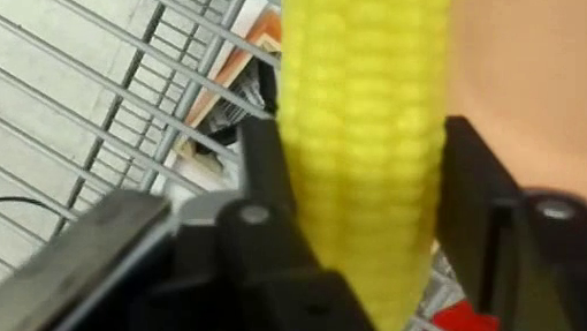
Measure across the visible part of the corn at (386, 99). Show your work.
True size ≈ 3.0 cm
Opposite edges: (279, 94), (446, 103)
Size in the image = √((446 - 279)² + (103 - 94)²) = 167 px
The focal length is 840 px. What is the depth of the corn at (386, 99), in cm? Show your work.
Distance = focal length × true size / size in the image = 840 × 3.0 / 167 = 15.1 cm
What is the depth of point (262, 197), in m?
0.130
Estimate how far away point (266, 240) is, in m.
0.118
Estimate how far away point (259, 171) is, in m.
0.143
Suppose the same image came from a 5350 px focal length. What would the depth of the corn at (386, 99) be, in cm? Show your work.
Distance = focal length × true size / size in the image = 5350 × 3.0 / 167 = 96.1 cm
